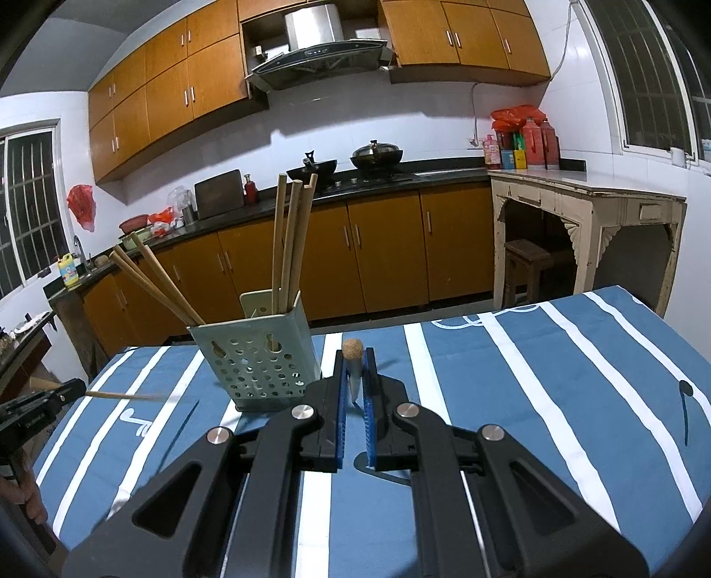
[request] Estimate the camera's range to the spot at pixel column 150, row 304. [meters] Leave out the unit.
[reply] 1.59
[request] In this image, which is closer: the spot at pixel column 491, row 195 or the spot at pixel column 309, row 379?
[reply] spot at pixel column 309, row 379
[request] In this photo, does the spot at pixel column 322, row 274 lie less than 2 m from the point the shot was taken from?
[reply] yes
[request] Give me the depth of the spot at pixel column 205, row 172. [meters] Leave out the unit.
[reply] 1.78
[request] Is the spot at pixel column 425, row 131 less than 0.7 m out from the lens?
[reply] no
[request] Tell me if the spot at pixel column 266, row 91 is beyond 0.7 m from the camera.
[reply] yes
